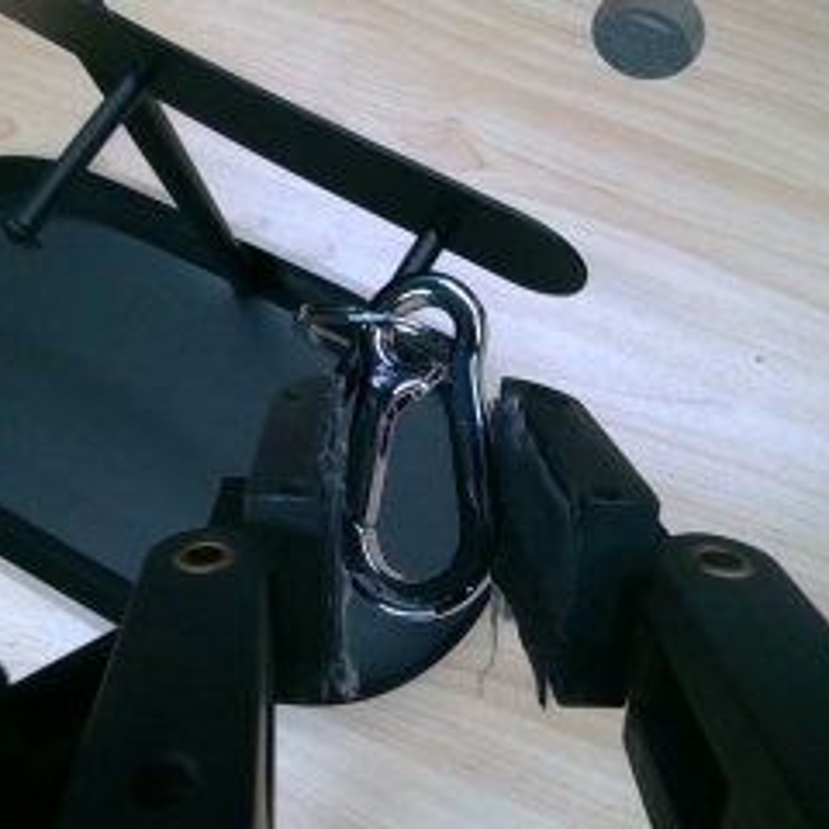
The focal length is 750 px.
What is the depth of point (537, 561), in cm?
8.6
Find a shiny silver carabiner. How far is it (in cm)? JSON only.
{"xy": [423, 457], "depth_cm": 30.9}
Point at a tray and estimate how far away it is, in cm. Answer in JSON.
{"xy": [60, 347], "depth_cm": 33.0}
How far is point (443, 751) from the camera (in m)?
0.291
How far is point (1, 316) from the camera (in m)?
0.335
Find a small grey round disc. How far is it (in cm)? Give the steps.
Position in the image: (651, 36)
Opposite edges: (592, 39), (702, 39)
Span in the image = 702 - 592 = 110 px
Physical span: about 4.9 cm
Distance = focal length * physical span / span in the image = 750 * 4.9 / 110 = 33.4 cm
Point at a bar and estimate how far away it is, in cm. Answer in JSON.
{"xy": [319, 139], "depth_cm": 12.6}
